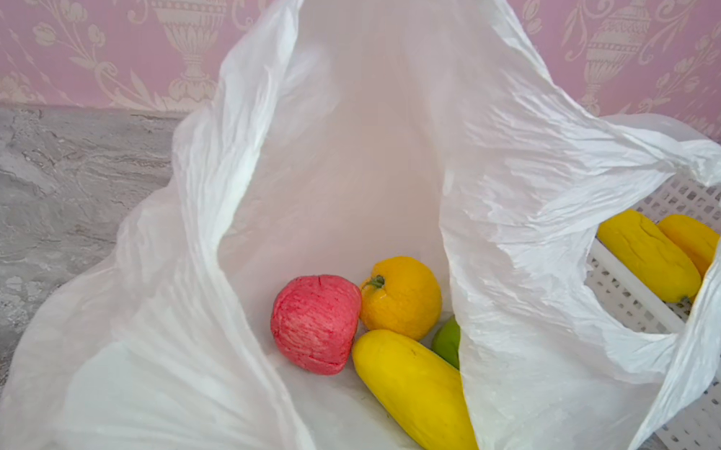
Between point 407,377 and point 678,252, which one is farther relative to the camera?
point 678,252

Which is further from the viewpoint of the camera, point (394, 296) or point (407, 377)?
point (394, 296)

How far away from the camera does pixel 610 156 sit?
19.3cm

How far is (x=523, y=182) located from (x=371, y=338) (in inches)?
6.98

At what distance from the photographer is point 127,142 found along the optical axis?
540 mm

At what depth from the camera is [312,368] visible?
0.338 metres

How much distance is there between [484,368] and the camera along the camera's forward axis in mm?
221

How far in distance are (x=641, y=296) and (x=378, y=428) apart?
20.5 cm

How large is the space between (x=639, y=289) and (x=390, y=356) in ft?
0.598

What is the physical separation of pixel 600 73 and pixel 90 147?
26.62 inches

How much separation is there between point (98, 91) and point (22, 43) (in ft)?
0.278

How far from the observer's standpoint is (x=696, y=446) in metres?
0.340

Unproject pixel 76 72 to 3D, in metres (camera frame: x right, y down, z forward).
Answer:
(-0.339, -0.165, 0.585)

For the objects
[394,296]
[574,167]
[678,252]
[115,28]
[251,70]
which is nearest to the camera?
[251,70]

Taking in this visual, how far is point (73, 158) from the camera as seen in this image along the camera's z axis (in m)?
0.504

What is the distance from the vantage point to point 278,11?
15.7 centimetres

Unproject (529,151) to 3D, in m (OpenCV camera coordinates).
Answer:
(0.064, -0.025, 0.196)

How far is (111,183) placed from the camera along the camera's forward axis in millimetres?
486

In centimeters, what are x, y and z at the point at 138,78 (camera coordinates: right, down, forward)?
(-27.1, -16.3, 60.3)

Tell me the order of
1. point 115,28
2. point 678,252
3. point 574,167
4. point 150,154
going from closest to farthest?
point 574,167, point 678,252, point 150,154, point 115,28

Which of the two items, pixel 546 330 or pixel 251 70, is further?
pixel 546 330

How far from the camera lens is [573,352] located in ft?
0.669

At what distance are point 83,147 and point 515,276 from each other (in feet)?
1.602
